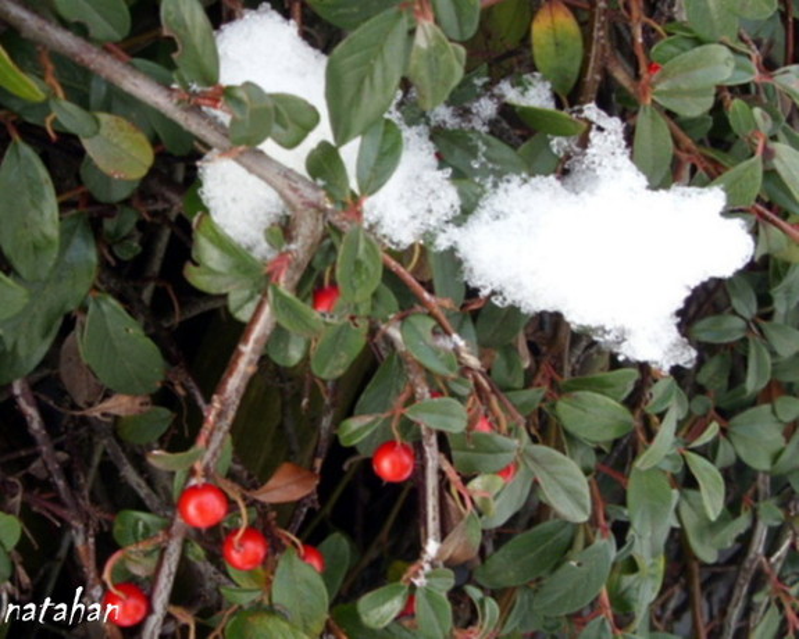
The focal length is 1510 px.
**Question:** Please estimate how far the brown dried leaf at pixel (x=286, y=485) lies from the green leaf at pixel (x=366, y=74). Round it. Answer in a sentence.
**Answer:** The Euclidean distance from the brown dried leaf at pixel (x=286, y=485) to the green leaf at pixel (x=366, y=74) measures 7 cm.

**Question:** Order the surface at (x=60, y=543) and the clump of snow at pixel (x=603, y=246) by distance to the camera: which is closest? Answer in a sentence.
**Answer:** Of the surface at (x=60, y=543) and the clump of snow at pixel (x=603, y=246), the shallower in depth is the clump of snow at pixel (x=603, y=246).

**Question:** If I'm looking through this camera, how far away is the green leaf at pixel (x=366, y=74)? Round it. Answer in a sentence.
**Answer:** From the viewpoint of this photo, the green leaf at pixel (x=366, y=74) is 18 cm away.

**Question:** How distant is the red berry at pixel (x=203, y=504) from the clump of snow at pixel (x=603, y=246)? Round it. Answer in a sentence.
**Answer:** The segment joining the clump of snow at pixel (x=603, y=246) and the red berry at pixel (x=203, y=504) has a length of 7 cm.

